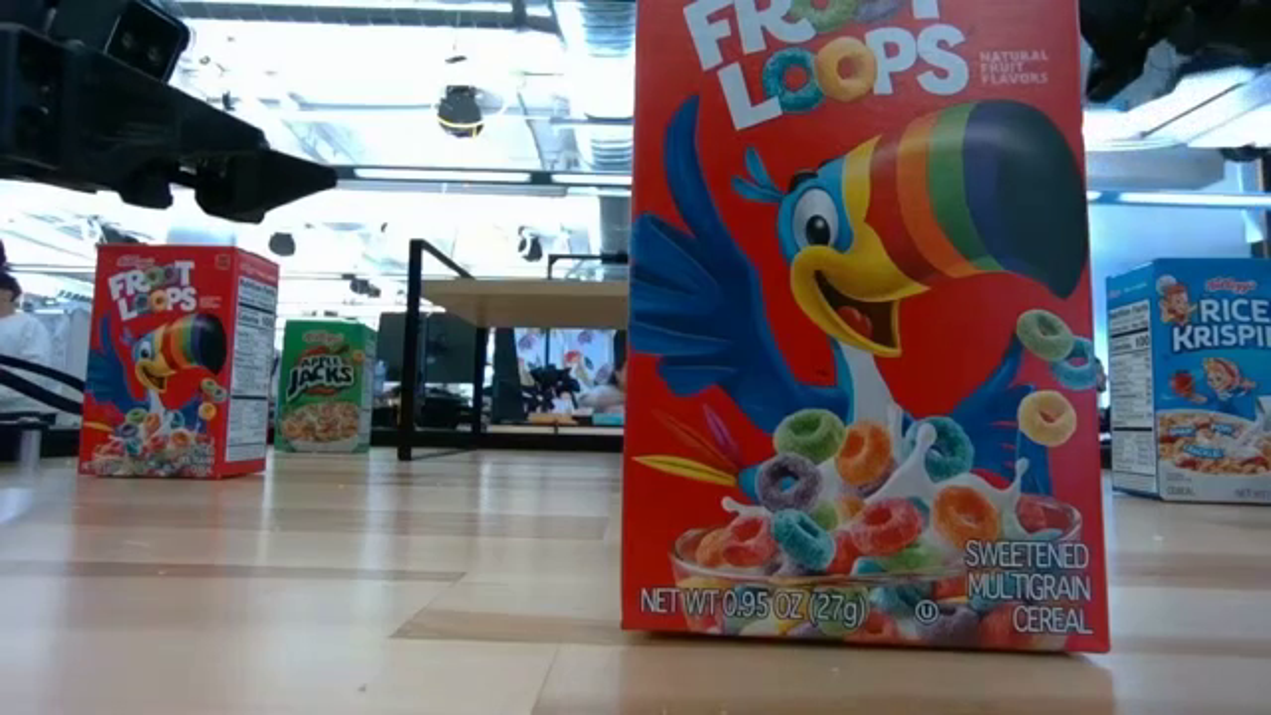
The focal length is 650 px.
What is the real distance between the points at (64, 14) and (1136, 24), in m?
0.640
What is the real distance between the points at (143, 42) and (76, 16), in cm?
3.0
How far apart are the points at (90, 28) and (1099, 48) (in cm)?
60.9
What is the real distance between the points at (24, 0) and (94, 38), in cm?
6.9
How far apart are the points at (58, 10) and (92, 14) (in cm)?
1.8
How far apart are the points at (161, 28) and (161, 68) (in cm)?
2.3
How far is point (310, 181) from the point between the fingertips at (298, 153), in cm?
4.1
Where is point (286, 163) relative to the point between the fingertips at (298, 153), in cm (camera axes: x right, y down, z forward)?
-2.8, -0.6, 4.0
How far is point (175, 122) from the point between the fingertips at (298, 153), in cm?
6.2
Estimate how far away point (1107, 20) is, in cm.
42.6
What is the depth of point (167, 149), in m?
0.315
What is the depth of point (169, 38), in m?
0.380
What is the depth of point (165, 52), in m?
0.382
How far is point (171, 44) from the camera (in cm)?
38.3
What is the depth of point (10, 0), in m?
0.357
